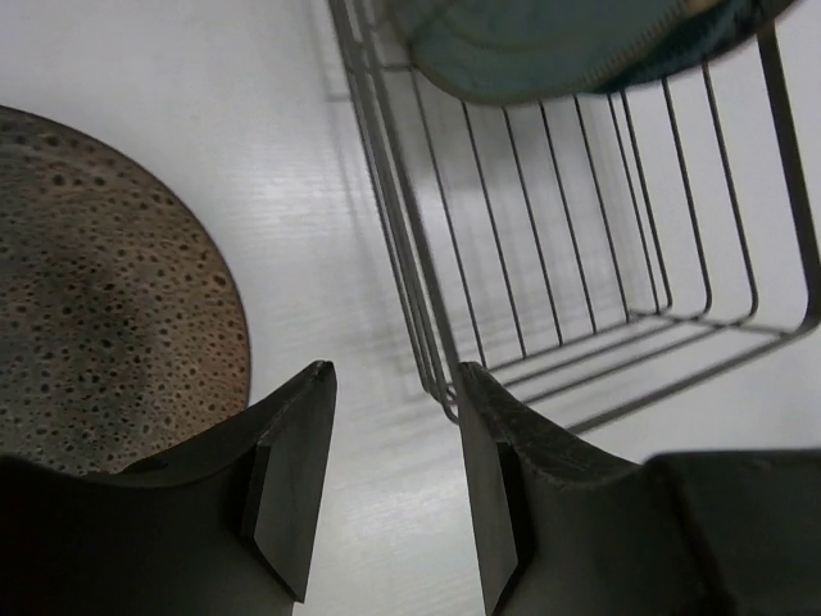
The horizontal offset in the image from the tool tip to the speckled brown plate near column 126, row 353 is 0.14 m left.
To line the gripper up with the dish rack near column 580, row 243, it needs to move 0.13 m right.
To be level with the speckled brown plate, the gripper must still advance 0.06 m.
